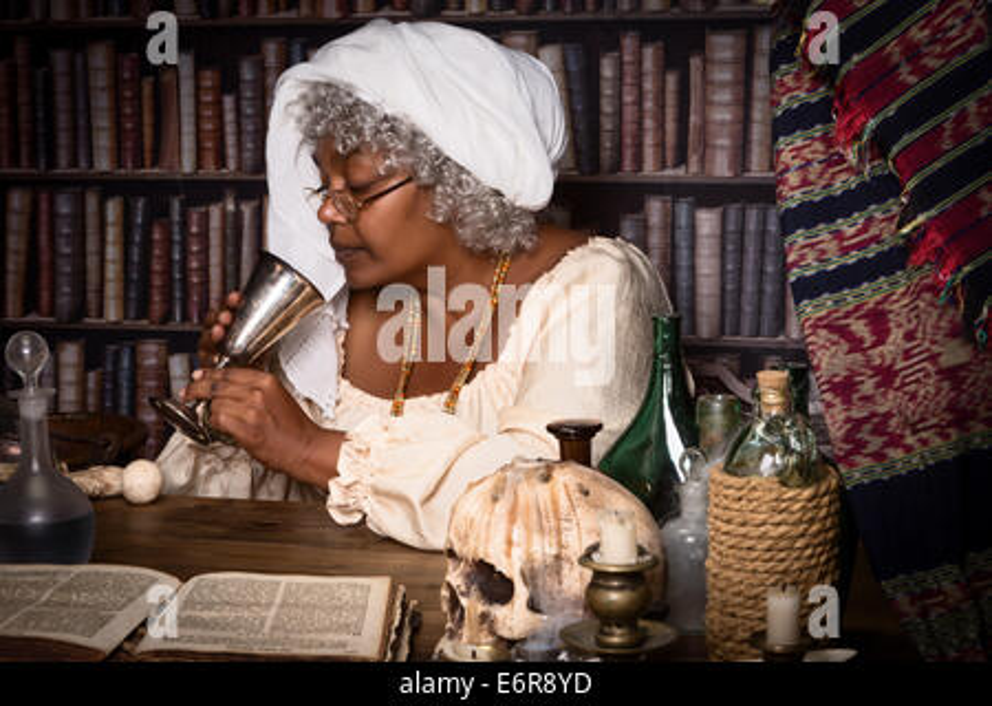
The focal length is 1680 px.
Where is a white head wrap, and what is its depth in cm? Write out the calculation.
Location: (446, 109)
Edge pixels: (283, 365), (499, 47)
Apparent size = sqrt((499 - 283)^2 + (365 - 47)^2) = 384 px
Real size ≈ 41.4 cm
Depth = focal length * real size / apparent size = 1680 * 41.4 / 384 = 181.1 cm
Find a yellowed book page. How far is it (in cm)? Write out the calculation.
Location: (278, 616)
Edge pixels: (142, 640), (391, 612)
Apparent size = sqrt((391 - 142)^2 + (640 - 612)^2) = 251 px
Real size ≈ 19.0 cm
Depth = focal length * real size / apparent size = 1680 * 19.0 / 251 = 127.2 cm
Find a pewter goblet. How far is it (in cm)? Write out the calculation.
Location: (250, 336)
Edge pixels: (179, 431), (296, 272)
Apparent size = sqrt((296 - 179)^2 + (431 - 272)^2) = 197 px
Real size ≈ 20.4 cm
Depth = focal length * real size / apparent size = 1680 * 20.4 / 197 = 174.0 cm
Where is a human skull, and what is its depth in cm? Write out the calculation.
Location: (527, 552)
Edge pixels: (439, 645), (609, 477)
Apparent size = sqrt((609 - 439)^2 + (645 - 477)^2) = 239 px
Real size ≈ 16.8 cm
Depth = focal length * real size / apparent size = 1680 * 16.8 / 239 = 118.1 cm
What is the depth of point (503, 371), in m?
1.90
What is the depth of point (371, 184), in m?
1.90
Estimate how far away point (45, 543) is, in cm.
140.4
